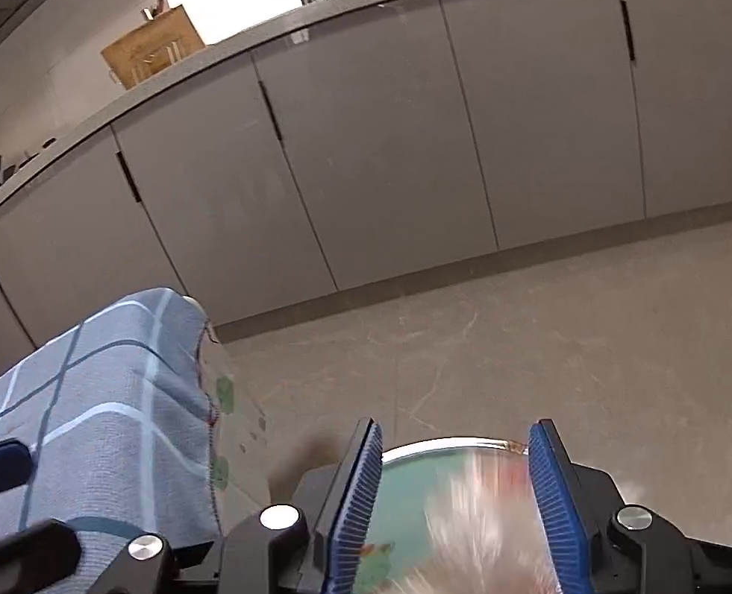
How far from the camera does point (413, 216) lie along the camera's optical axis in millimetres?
1080

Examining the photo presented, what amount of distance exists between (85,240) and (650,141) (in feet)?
5.050

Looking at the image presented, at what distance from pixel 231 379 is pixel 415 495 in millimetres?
419

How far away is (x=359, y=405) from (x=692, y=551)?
0.910 meters

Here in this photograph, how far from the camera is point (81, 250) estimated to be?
1190 millimetres

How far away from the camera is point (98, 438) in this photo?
248 millimetres

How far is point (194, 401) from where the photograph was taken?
1.198 feet

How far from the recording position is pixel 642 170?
0.952 m

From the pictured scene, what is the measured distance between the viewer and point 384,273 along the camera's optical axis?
45.98 inches

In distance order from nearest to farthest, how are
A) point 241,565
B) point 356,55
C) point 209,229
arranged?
1. point 241,565
2. point 356,55
3. point 209,229

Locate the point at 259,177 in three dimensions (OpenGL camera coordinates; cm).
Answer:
(-26.0, 28.1, -105.6)

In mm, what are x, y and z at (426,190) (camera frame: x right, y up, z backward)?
(135, 248, -1043)

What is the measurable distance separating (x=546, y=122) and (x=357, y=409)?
75.4 centimetres

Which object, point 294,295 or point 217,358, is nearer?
point 217,358

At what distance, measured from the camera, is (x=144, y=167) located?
1055mm

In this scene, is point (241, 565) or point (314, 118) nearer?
point (241, 565)

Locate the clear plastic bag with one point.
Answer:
[488, 574]

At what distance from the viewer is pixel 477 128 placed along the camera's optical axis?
0.955 m
